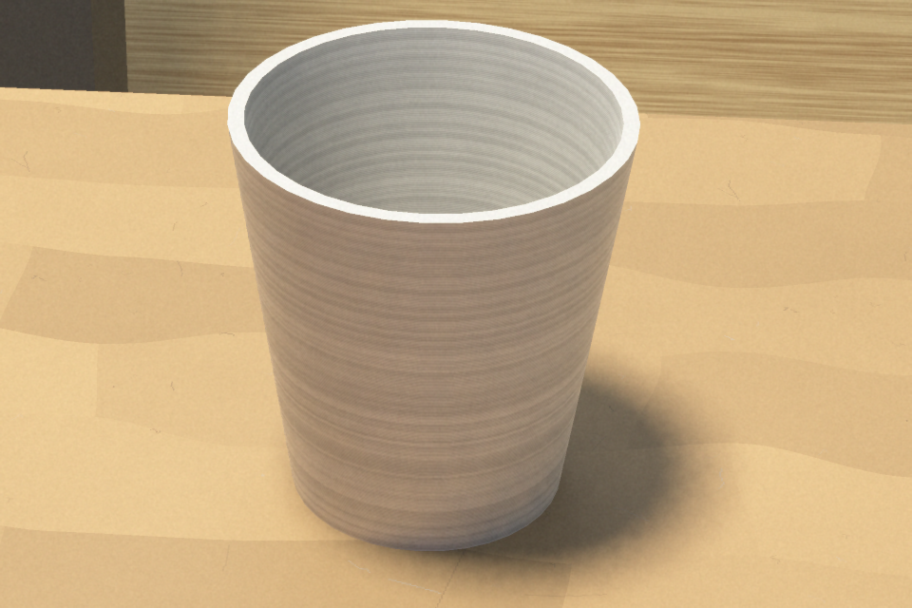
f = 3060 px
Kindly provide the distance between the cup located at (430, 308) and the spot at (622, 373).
102 millimetres
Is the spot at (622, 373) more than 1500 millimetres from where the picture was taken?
no
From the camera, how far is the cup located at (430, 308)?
546 millimetres
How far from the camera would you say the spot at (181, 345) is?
644 millimetres
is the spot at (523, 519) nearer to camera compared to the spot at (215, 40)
yes
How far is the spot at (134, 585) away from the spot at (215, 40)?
1975 millimetres
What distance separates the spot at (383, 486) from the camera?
577 millimetres
